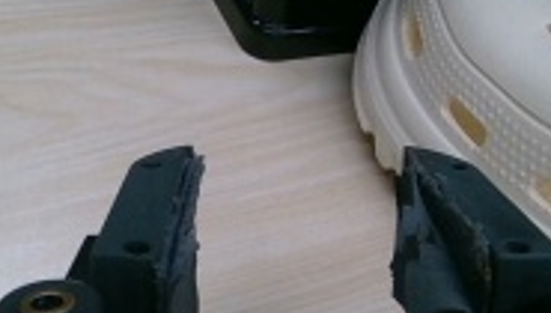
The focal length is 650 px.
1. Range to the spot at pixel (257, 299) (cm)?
~18.6 centimeters
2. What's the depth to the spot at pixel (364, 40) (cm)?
~23.7 centimeters
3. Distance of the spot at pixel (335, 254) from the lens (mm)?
~203 millimeters
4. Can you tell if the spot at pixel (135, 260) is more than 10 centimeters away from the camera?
No
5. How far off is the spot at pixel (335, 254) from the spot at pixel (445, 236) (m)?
~0.112 meters
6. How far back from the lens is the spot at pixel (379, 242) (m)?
~0.210 meters
